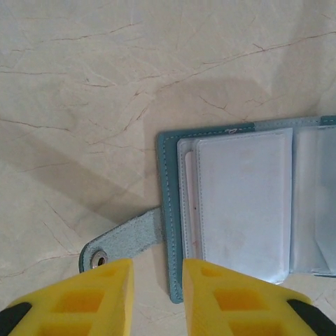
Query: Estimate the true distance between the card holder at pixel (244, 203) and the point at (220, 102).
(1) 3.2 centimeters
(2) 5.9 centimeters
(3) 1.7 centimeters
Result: 2
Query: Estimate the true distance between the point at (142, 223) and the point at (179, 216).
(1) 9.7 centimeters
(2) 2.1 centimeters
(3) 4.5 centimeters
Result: 2
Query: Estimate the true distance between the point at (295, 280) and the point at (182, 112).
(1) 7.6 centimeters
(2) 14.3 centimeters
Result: 2
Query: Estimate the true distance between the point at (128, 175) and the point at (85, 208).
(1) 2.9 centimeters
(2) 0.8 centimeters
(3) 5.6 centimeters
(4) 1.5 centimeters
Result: 1
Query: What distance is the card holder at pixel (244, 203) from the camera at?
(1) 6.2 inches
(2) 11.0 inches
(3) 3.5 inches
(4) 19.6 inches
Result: 1
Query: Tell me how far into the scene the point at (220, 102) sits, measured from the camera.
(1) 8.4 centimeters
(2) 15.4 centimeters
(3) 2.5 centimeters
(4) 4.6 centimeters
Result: 2
